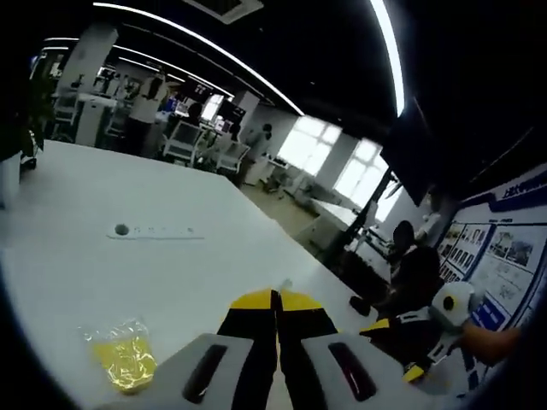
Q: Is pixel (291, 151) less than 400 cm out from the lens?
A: no
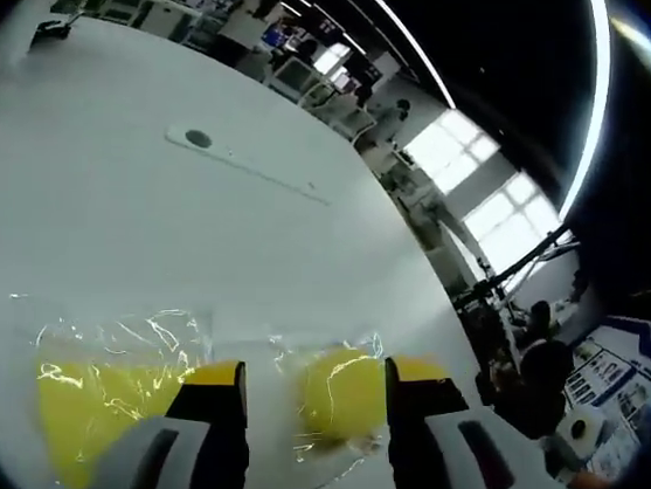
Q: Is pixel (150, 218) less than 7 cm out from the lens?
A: no
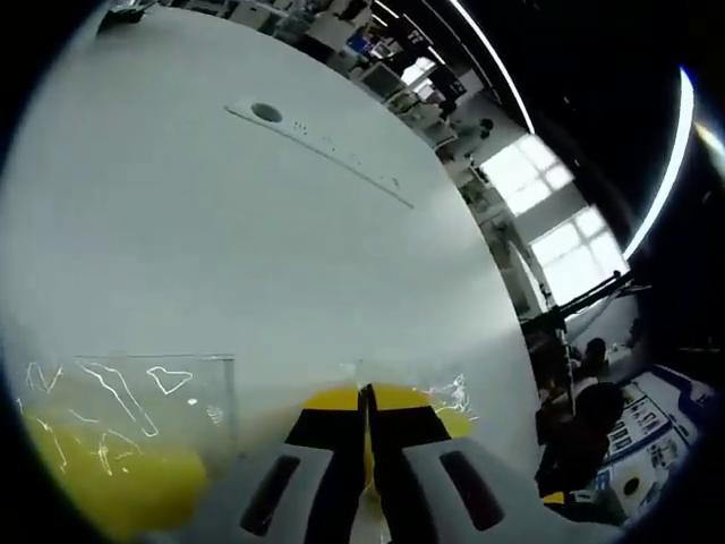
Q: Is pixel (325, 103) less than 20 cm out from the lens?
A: no
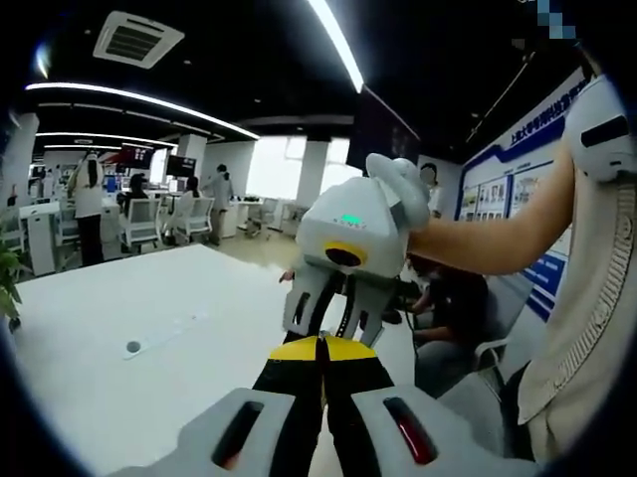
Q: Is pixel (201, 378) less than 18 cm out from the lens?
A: no
